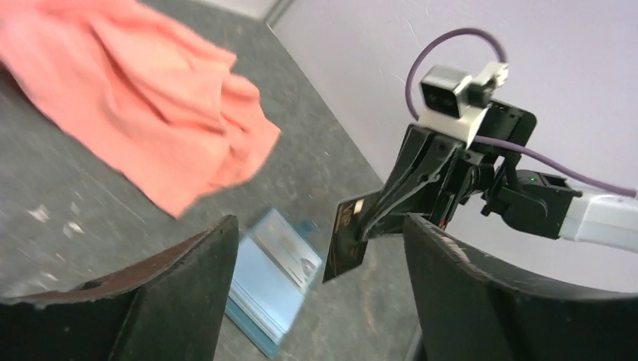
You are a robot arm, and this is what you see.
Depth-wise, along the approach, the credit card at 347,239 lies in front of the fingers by 2.3 inches.
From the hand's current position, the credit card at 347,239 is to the right.
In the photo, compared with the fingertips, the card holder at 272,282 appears lower.
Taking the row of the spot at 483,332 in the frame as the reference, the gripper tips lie above it.
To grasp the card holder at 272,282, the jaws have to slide left.
